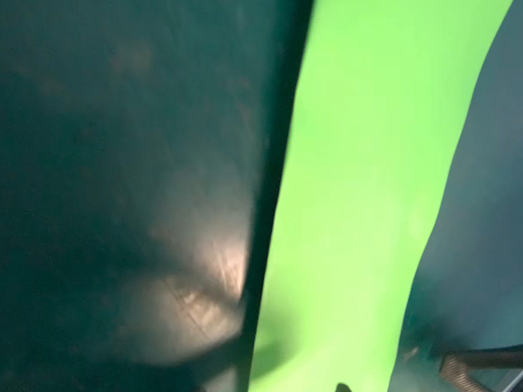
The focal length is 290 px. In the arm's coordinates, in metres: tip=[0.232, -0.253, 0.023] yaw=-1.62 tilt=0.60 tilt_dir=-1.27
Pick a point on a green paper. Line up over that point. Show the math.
Green paper: pixel (412, 3)
Spot straight below the gripper: (247, 361)
Offset right in the image ≈ 0.062 m
Offset up in the image ≈ 0.114 m
Image right, in the arm's axes = (cos(yaw), sin(yaw)) = (cos(-1.62), sin(-1.62)) = (-0.049, -0.999)
Image up, in the arm's axes = (-sin(yaw), cos(yaw)) = (0.999, -0.049)
Move = offset right · image right + offset up · image up = 0.062 · (-0.049, -0.999) + 0.114 · (0.999, -0.049) = (0.111, -0.068) m
Target = tip + move = (0.232, -0.253) + (0.111, -0.068) = (0.343, -0.321) m
Length of the move = √(0.111² + (-0.068)²) = 0.130 m
Already lined up (within 0.02 m)? 0.130 ≥ 0.02, so no
